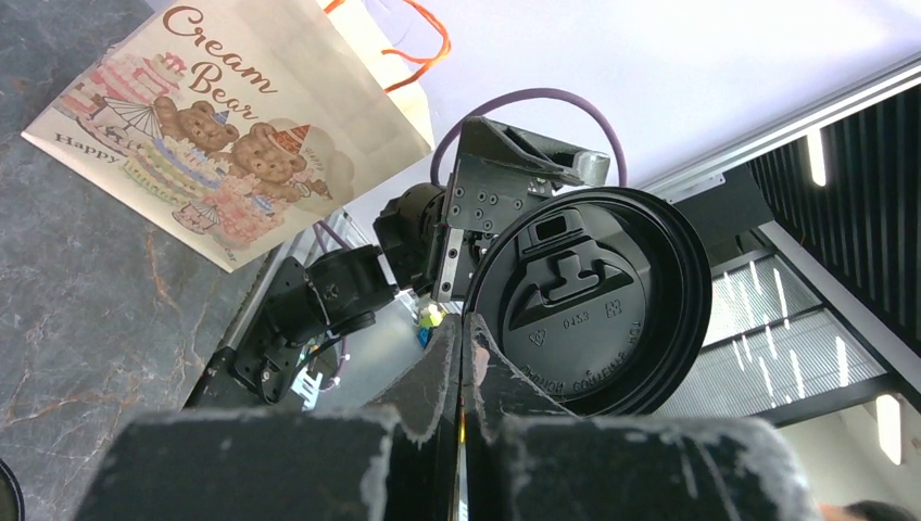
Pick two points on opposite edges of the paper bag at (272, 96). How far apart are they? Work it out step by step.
True size ≈ 29.4 cm
Endpoints: (110, 194), (380, 32)
Size in the image = √((380 - 110)² + (194 - 32)²) = 315 px
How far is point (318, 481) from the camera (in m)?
0.03
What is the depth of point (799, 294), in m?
4.07
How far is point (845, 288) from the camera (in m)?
3.74
